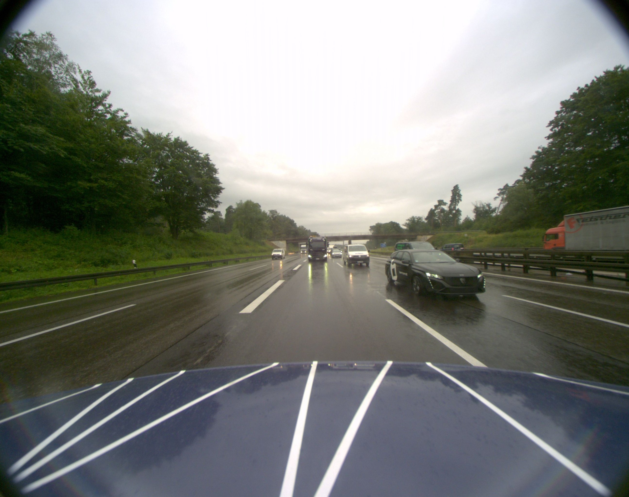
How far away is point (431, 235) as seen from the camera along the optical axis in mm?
79806

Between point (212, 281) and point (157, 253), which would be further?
point (157, 253)

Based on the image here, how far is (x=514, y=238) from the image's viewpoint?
4173cm

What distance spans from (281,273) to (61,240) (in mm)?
15306

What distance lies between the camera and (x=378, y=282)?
409 inches

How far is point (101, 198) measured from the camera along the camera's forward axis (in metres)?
18.8

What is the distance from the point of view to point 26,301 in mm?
8808

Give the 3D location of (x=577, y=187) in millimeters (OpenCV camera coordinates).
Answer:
(42126, -10132, 35564)

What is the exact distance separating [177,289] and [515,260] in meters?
17.1

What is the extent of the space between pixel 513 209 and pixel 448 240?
16176 millimetres

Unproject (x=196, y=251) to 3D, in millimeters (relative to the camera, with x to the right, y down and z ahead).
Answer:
(-14136, 14, 26276)

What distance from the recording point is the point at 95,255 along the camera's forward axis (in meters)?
15.1

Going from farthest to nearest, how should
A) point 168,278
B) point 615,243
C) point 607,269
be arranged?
point 615,243, point 168,278, point 607,269

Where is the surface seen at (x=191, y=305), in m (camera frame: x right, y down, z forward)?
(-3.97, 1.74, 7.07)

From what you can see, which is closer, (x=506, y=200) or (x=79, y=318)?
(x=79, y=318)

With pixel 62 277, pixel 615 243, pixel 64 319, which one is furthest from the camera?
pixel 615 243

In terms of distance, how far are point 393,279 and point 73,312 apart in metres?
10.9

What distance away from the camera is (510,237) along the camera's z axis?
4296cm

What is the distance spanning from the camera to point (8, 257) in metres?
11.8

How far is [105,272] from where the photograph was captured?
1412 cm

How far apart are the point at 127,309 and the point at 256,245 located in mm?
51198

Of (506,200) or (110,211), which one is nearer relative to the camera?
(110,211)

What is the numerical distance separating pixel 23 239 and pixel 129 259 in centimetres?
532
